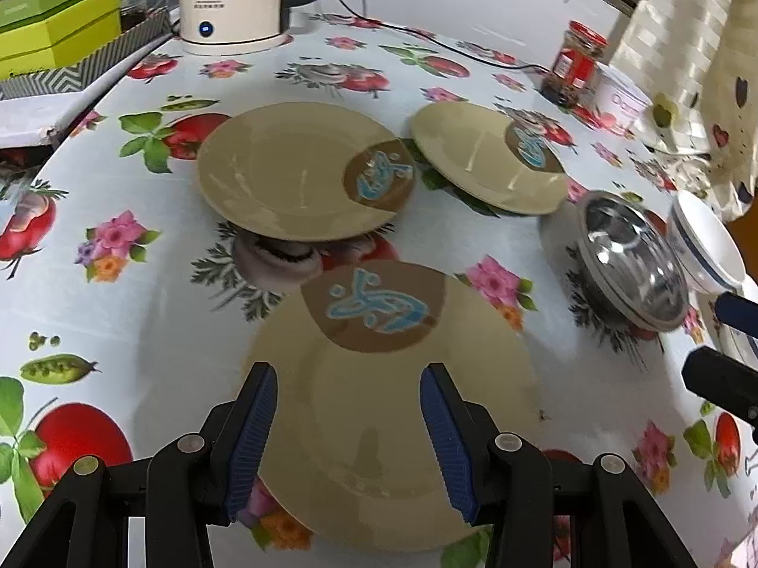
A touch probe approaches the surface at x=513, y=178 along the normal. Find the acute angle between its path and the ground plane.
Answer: 85°.
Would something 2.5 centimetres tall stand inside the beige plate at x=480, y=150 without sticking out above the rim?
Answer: Nope.
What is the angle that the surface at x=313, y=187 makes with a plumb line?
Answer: 88°.
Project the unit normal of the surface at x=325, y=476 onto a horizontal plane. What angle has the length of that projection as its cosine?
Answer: 70°.
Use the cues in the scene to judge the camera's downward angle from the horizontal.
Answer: 54°.
